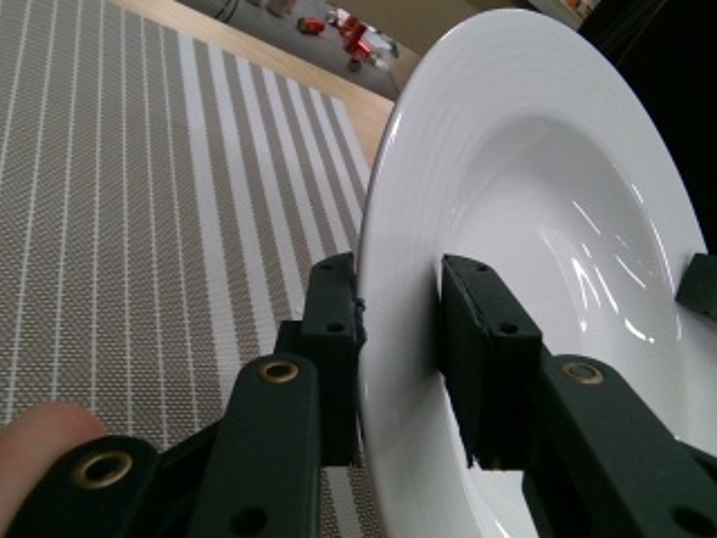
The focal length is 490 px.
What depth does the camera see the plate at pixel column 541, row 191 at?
I'd say 18.2 centimetres.
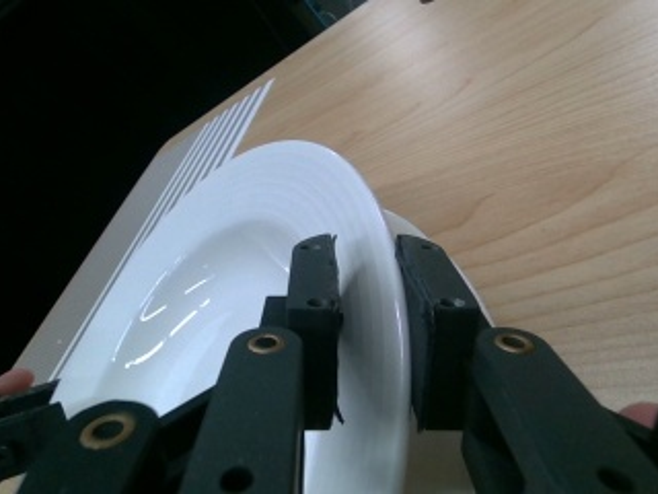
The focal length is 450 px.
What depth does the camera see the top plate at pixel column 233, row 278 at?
I'd say 20.2 centimetres.
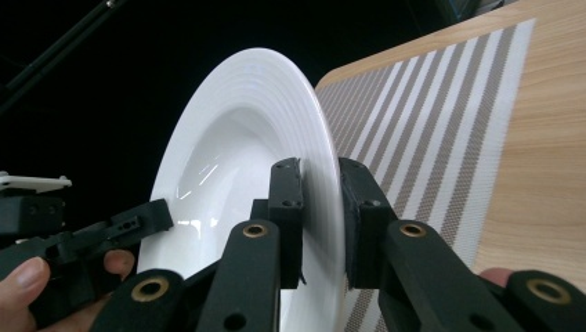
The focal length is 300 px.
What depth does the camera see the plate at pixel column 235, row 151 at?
I'd say 20.1 centimetres.
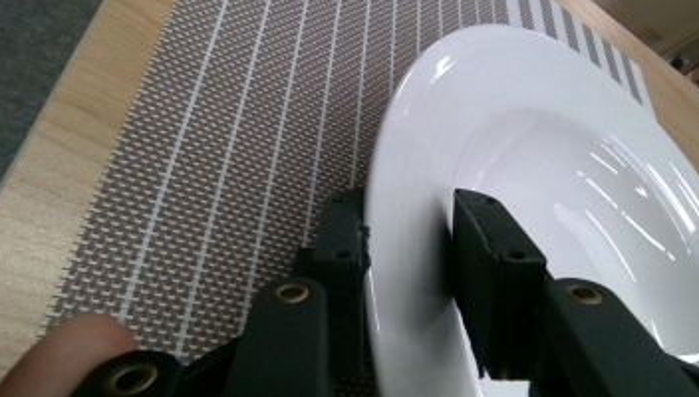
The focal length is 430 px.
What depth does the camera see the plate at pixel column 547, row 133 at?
I'd say 16.7 centimetres.
